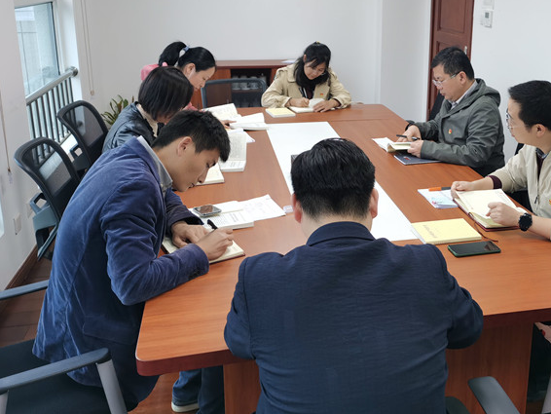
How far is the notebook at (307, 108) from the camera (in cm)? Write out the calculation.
Opposite edges: (290, 111), (324, 99)
True size ≈ 24.8 cm
Apparent size = √((324 − 290)² + (111 − 99)²) = 36 px
Focal length ≈ 610 px
Depth = focal length × true size / apparent size = 610 × 24.8 / 36 = 420.2 cm
